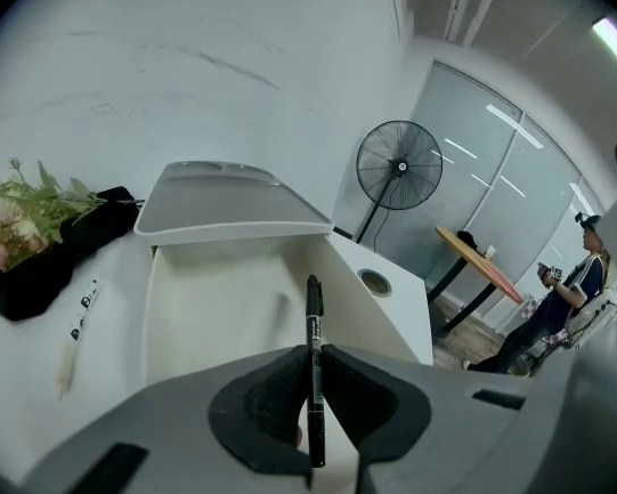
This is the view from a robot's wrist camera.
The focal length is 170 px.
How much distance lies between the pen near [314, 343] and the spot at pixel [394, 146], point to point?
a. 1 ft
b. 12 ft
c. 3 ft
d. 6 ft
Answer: d
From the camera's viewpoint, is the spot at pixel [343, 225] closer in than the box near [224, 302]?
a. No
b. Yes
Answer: a
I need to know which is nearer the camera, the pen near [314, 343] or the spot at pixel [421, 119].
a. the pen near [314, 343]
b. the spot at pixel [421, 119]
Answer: a
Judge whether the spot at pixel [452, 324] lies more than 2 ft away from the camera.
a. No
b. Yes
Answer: b
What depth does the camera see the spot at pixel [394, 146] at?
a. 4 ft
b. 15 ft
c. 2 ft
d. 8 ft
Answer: a
